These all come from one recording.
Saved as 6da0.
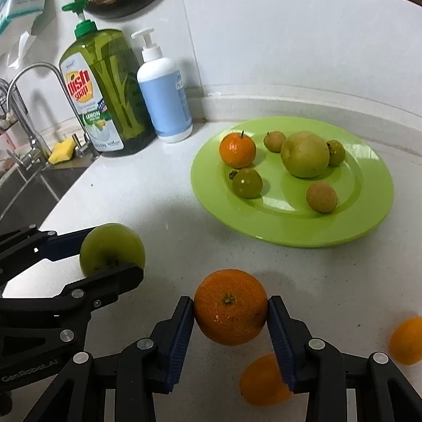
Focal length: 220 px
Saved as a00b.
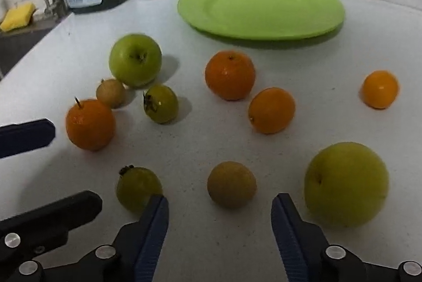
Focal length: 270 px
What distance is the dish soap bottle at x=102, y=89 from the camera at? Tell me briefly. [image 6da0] 0.216 meters from the camera.
